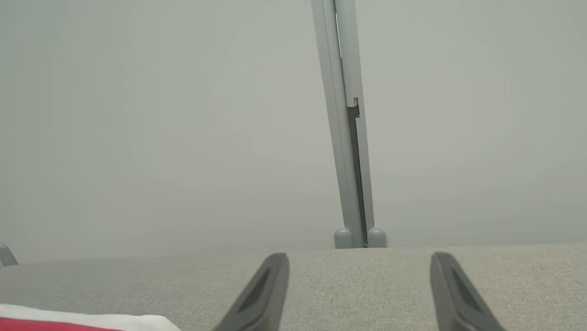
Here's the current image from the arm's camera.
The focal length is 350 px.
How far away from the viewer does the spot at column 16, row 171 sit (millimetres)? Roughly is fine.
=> I'd say 960 millimetres.
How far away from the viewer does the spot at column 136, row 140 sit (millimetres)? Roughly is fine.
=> I'd say 829 millimetres.
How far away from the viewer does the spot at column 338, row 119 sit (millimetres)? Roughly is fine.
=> I'd say 686 millimetres.
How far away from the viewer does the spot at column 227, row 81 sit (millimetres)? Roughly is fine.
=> I'd say 727 millimetres.
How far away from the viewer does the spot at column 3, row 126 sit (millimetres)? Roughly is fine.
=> I'd say 919 millimetres.
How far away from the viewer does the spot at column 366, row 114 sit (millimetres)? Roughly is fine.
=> I'd say 661 millimetres.
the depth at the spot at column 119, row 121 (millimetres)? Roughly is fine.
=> 824 millimetres, roughly.
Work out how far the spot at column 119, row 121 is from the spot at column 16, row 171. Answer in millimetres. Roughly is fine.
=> 352 millimetres
